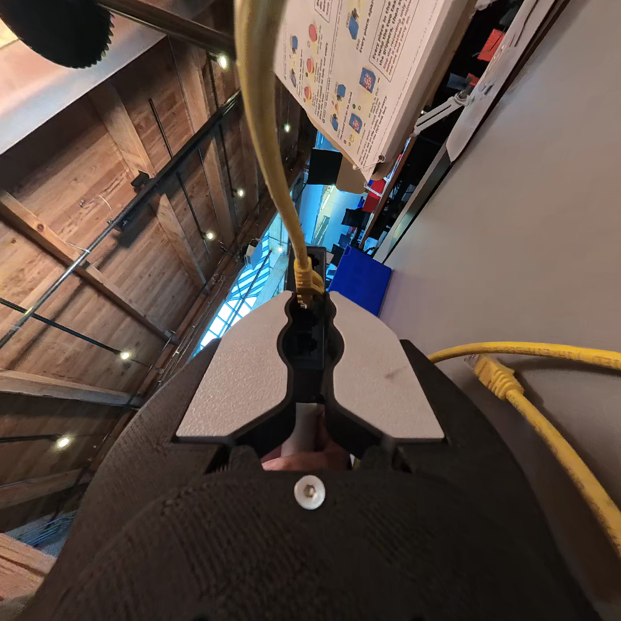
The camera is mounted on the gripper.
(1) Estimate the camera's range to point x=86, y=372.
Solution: 3.646 metres.
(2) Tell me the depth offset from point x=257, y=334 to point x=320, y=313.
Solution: 0.037 metres.
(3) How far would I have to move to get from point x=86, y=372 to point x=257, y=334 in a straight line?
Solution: 4.800 metres.
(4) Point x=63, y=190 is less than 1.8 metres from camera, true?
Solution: No.
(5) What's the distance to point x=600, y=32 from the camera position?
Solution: 0.179 metres.
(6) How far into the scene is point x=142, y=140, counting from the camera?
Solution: 3.045 metres.
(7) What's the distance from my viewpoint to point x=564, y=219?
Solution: 0.143 metres.
